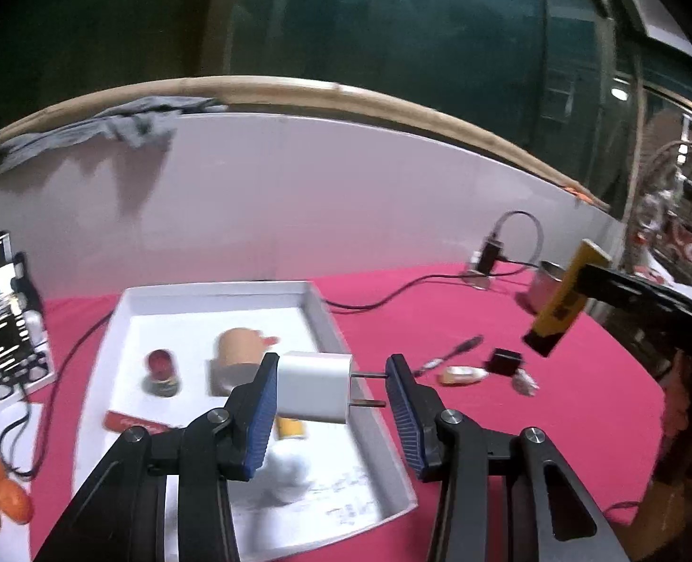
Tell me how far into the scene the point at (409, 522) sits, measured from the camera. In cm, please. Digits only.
17.2
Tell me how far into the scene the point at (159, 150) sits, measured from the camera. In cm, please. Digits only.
26.1
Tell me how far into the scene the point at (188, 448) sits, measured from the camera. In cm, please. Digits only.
5.7
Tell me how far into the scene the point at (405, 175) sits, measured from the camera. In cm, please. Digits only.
45.5
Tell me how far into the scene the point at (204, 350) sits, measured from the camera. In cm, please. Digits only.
29.5
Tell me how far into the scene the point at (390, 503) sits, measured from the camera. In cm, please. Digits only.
18.3
